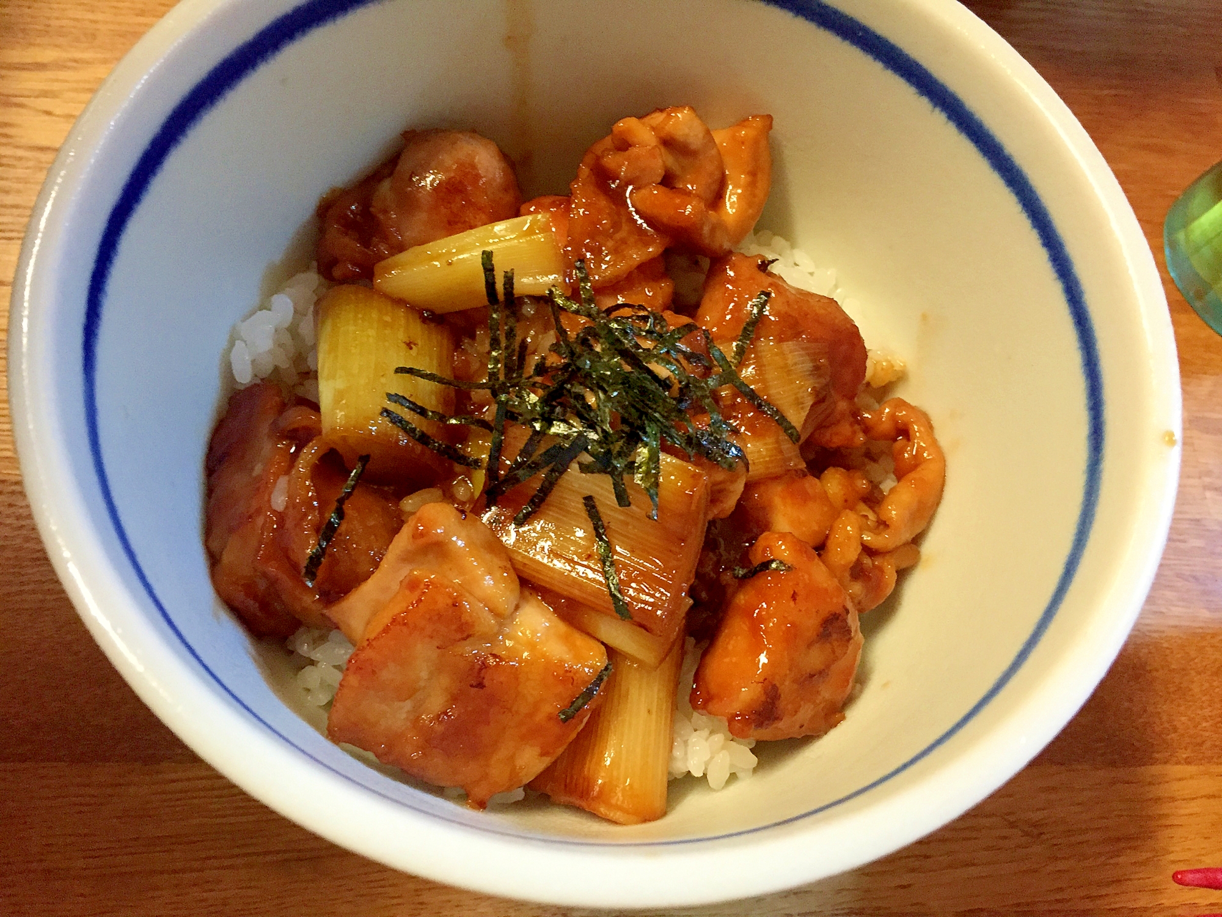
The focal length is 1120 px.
Distance, the chicken and leek rice bowl located at <566, 473> to the glazed chicken piece located at <462, 665>?
1: 18 millimeters 2: 34 millimeters
2
Give me the range from the camera to the leek segment located at <371, 374>.
1: 287 millimeters 2: 188 millimeters 3: 439 millimeters
2
Where along the depth axis is the chicken and leek rice bowl located at <566, 473>, counting from the camera?
1: 109 millimeters 2: 176 millimeters
2
Between the green seaweed garnish located at <595, 401> and the leek segment located at <371, 374>, how far is it?
1: 38 millimeters 2: 20 millimeters
1
Straight-line distance, the spot at <1082, 12> to the spot at <1109, 537>?
1: 314 millimeters 2: 84 millimeters 3: 162 millimeters
3
Camera distance of the green seaweed garnish located at <595, 401>?
1: 48 millimeters 2: 75 millimeters 3: 116 millimeters 4: 181 millimeters
4
